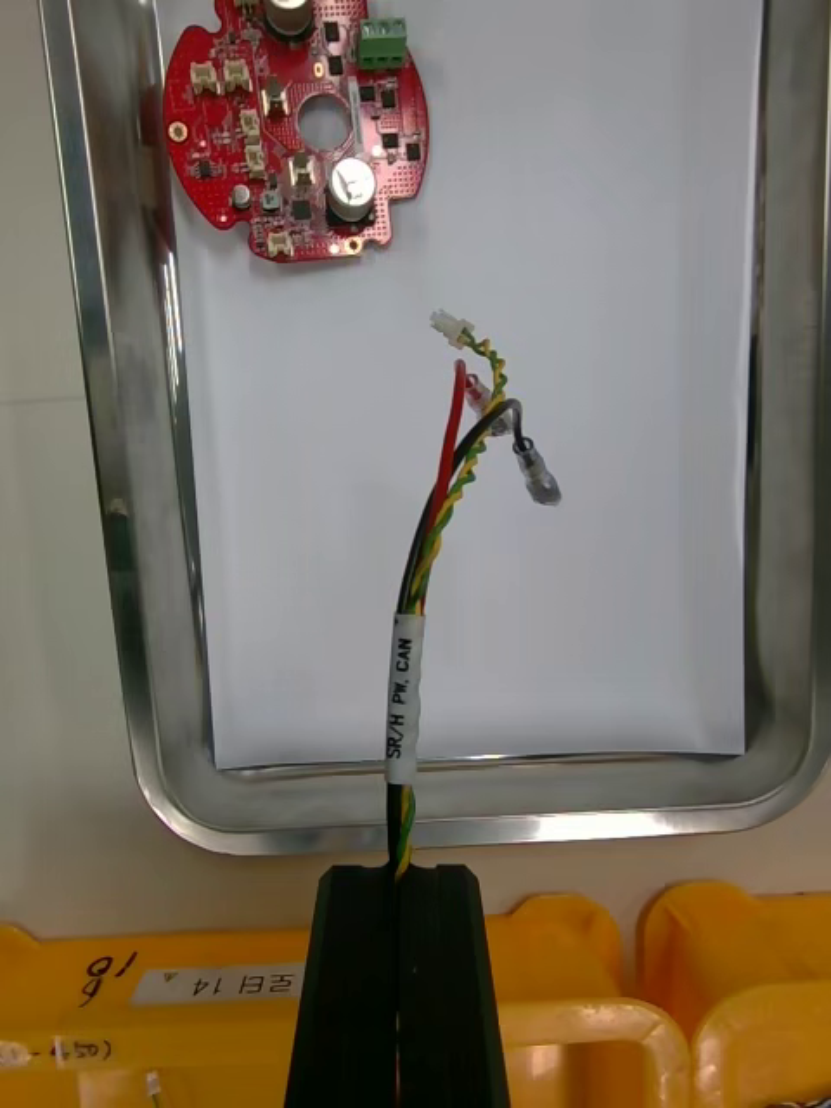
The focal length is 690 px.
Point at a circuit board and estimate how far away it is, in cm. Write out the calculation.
Position in the image: (232, 113)
Endpoints: (167, 131), (428, 131)
Size in pixels = 428 − 167 = 261 px
Physical size ≈ 9.0 cm
Distance = focal length × physical size / size in pixels = 690 × 9.0 / 261 = 23.8 cm
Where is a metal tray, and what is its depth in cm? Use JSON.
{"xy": [104, 78], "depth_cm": 22.5}
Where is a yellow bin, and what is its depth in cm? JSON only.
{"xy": [165, 1022], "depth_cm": 22.7}
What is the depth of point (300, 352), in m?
0.254
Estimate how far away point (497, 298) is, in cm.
25.0
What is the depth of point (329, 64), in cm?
23.4
